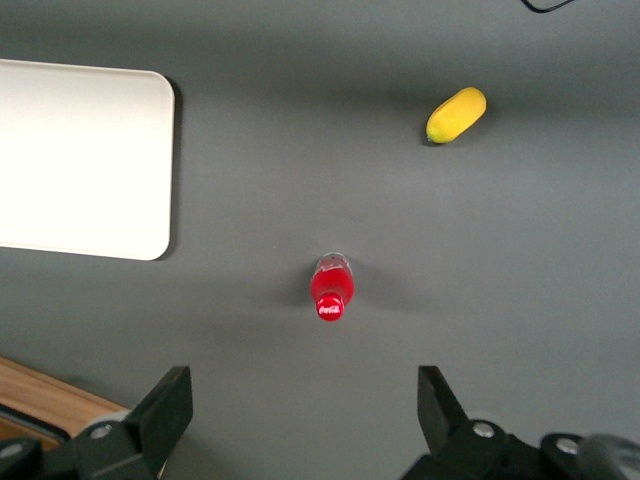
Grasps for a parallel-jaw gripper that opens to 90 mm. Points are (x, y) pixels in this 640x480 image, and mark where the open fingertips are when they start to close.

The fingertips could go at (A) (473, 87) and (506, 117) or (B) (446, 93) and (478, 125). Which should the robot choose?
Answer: B

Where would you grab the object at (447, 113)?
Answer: [[439, 98], [467, 136]]

